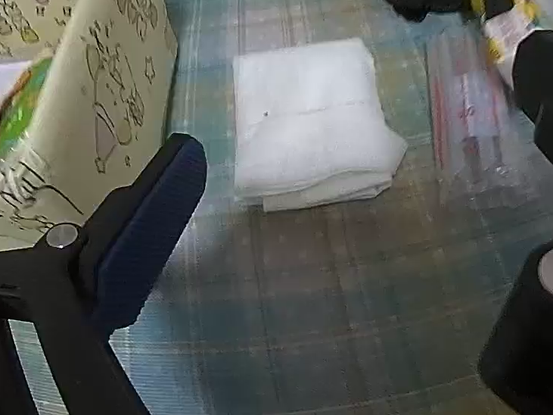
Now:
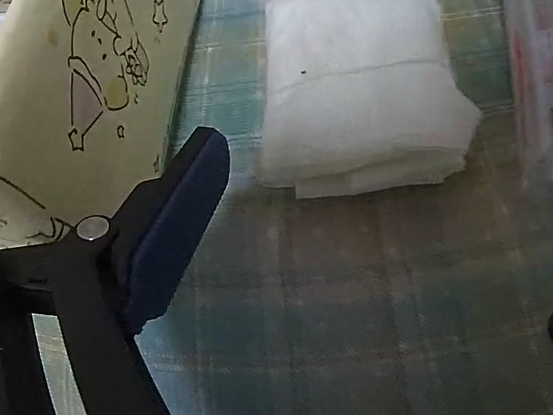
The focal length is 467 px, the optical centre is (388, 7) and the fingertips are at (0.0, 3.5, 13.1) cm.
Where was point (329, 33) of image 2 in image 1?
[285, 83]
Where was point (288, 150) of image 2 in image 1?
[256, 175]
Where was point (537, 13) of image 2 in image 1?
[453, 62]
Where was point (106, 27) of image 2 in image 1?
[115, 81]
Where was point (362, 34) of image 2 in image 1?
[312, 83]
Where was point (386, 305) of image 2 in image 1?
[339, 294]
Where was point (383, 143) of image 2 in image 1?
[330, 168]
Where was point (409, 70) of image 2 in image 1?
[349, 110]
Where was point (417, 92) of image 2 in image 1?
[356, 128]
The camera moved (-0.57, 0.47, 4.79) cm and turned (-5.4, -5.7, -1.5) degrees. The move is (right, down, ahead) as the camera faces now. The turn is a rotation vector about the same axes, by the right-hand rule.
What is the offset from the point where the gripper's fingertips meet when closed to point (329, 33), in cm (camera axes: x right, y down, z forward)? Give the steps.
Match in image 1: (285, 83)
Lens distortion: small
With the camera's turn undone = (285, 83) rotated by (5.4, 5.7, 1.5) degrees = (332, 35)
Parallax in x = 332 - 329 = 3 px, too small to triangulate
Depth ~ 17.7 cm
Right of the camera = (x - centre x) * depth / focal length = (329 - 388) * 17.7 / 467 = -2.2 cm
Down from the camera = (y - centre y) * depth / focal length = (33 - 7) * 17.7 / 467 = 1.0 cm
From the fingertips = (right, down, depth) - fingertips = (-2.2, 1.0, 17.7) - (0.0, 3.5, 13.1) = (-2.2, -2.5, 4.6) cm
Between the fingers? no
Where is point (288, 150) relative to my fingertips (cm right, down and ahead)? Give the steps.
Match in image 1: (256, 175)
Lens distortion: too large to triangulate
Depth ~ 14.6 cm
Right of the camera ~ -3.3 cm
Down from the camera ~ 4.7 cm
From the fingertips = (right, down, depth) - fingertips = (-3.3, 4.7, 14.6) - (0.0, 3.5, 13.1) = (-3.3, 1.2, 1.5) cm
Between the fingers? maybe
